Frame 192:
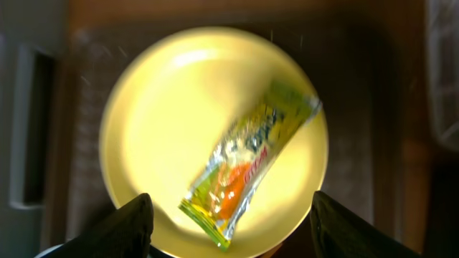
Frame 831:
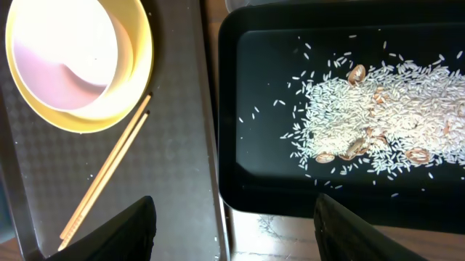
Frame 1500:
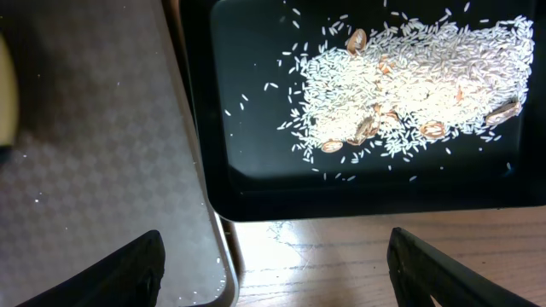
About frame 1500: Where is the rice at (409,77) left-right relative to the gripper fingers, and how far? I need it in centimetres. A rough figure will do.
Relative to the jaws, the side-to-side position of the rice at (409,77) is 11 cm right.
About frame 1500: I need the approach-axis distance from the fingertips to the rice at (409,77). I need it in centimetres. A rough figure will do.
The gripper's remaining advance to be level with the rice at (409,77) is 15 cm.
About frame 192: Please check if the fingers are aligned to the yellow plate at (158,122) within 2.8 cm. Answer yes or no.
no
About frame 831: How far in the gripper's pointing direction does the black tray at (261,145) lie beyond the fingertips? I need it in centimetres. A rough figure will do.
Along the gripper's pointing direction, the black tray at (261,145) lies ahead of the fingertips by 15 cm.
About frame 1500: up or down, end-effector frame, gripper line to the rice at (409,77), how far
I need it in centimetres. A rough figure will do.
In tool coordinates, the vertical delta from the gripper's pointing axis to the rice at (409,77) is 3 cm up.
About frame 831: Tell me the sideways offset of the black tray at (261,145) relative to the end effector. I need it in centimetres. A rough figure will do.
Measured left/right from the fingertips, the black tray at (261,145) sits 3 cm right.
